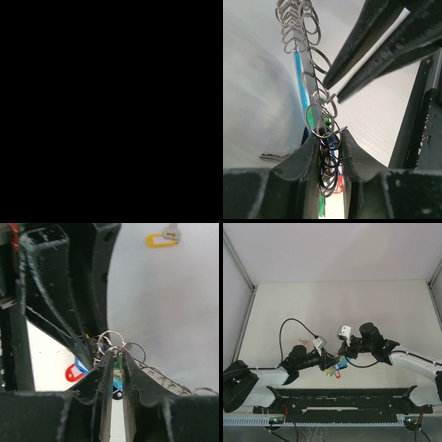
Question: What is the distance between the camera and the yellow-orange key at (160, 239)? Answer in a sentence.
Answer: In this image, the depth of the yellow-orange key at (160, 239) is roughly 0.31 metres.

Question: Are the camera and the spot at pixel (23, 418) less than 0.02 metres apart?
Answer: no

Question: Report the depth value at the spot at pixel (193, 233). Answer in a sentence.
Answer: The distance between the lens and the spot at pixel (193, 233) is 0.30 metres.

Question: What distance is there between the spot at pixel (193, 233) and the yellow-orange key at (160, 239)? Answer in a sentence.
Answer: The distance from the spot at pixel (193, 233) to the yellow-orange key at (160, 239) is 0.05 metres.

Question: quick q: the spot at pixel (146, 390) farther from cam than the spot at pixel (23, 361)?
Answer: no

Question: I want to know how far the spot at pixel (134, 319) is from the camera. Answer in a sentence.
Answer: Looking through the camera, the spot at pixel (134, 319) is about 0.28 metres away.

Question: Can you tell how far the spot at pixel (193, 353) is from the camera? Answer in a sentence.
Answer: The distance between the lens and the spot at pixel (193, 353) is 0.26 metres.

Question: depth from camera for the spot at pixel (197, 232)
Answer in a sentence.
Answer: The image puts the spot at pixel (197, 232) at a depth of 0.30 metres.

